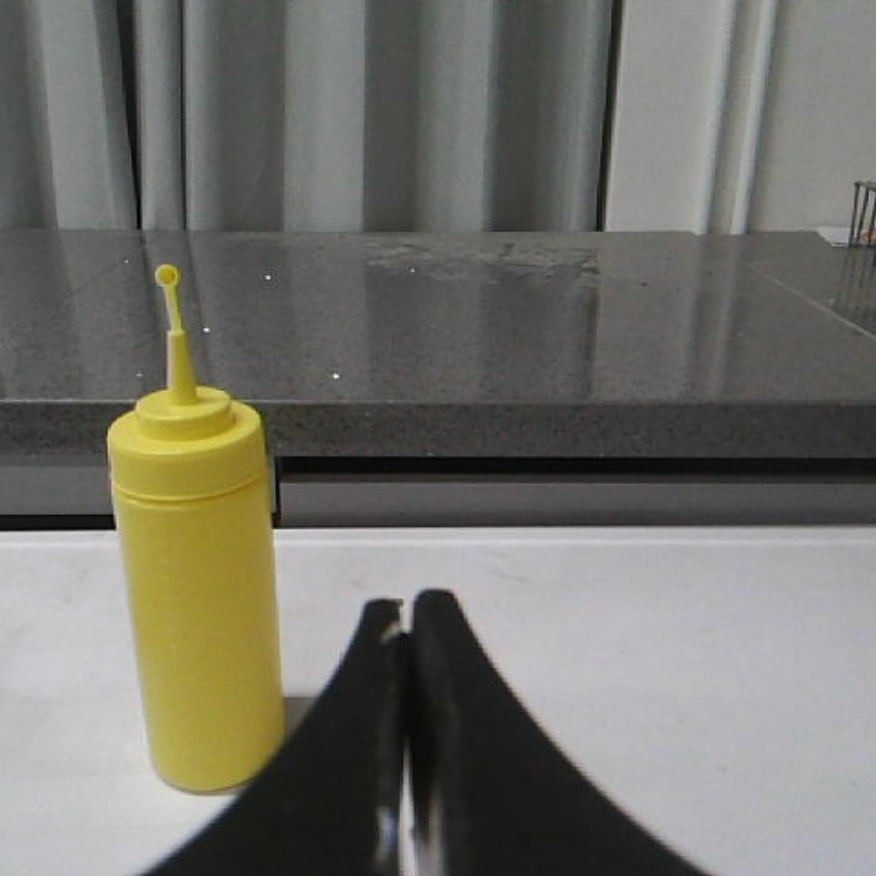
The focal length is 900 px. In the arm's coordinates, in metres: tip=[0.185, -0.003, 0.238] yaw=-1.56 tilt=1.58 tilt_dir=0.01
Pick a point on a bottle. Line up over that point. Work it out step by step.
Bottle: at (188, 460)
Going straight down, the gripper lands: below the picture
Error right in the picture ≈ -0.090 m
Error up in the picture ≈ 0.213 m
Picture right, in the arm's axes = (cos(yaw), sin(yaw)) = (cos(-1.56), sin(-1.56)) = (0.011, -1.000)
Picture up, in the arm's axes = (-sin(yaw), cos(yaw)) = (1.000, 0.011)
Move = error right · picture right + error up · picture up = -0.090 · (0.011, -1.000) + 0.213 · (1.000, 0.011) = (0.212, 0.092) m
Goal = tip + move = (0.185, -0.003) + (0.212, 0.092) = (0.397, 0.089) m
Length of the move = √(0.212² + 0.092²) = 0.231 m
Lined up before the move (within 0.02 m)? 0.231 ≥ 0.02, so no
